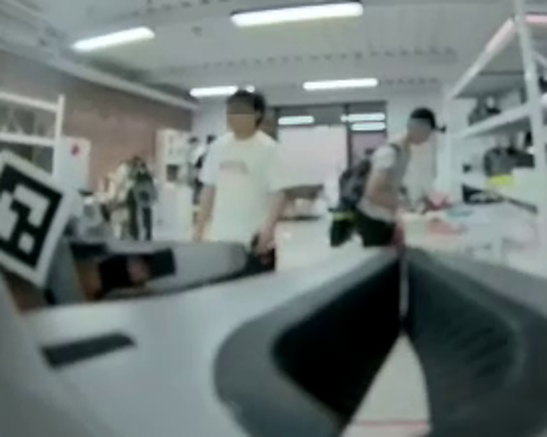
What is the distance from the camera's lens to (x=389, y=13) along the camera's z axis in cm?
257.8

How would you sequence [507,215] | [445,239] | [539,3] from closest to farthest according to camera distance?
[445,239]
[507,215]
[539,3]

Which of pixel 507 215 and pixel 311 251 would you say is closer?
pixel 507 215

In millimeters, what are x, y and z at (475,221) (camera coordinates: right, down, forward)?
(1331, 109, 1797)

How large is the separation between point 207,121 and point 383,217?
195.49 inches

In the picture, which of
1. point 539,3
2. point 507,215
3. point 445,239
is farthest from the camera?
point 539,3

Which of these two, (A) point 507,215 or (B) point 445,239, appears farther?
(A) point 507,215

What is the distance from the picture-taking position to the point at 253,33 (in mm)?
3487

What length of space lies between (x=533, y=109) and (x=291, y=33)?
3.321 meters

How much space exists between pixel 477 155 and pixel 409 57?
8.828 feet

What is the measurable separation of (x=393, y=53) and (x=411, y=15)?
4.176ft

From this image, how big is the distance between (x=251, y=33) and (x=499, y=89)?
3.083 m

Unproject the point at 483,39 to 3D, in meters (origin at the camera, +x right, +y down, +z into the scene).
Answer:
(2.339, -1.987, 2.436)

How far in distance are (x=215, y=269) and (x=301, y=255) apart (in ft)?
13.129

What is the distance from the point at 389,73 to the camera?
3.862 m

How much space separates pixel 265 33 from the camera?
347.6 centimetres

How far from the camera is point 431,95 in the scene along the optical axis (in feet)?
14.378

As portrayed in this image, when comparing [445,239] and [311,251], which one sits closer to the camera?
[445,239]

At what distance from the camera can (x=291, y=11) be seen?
7.107 feet

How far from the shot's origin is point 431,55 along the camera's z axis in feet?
11.598

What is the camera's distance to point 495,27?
2066 mm

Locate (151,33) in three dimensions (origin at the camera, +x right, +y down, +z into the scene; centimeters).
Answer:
(-140.3, -173.3, 287.5)

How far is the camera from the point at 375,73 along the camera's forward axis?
3.955m
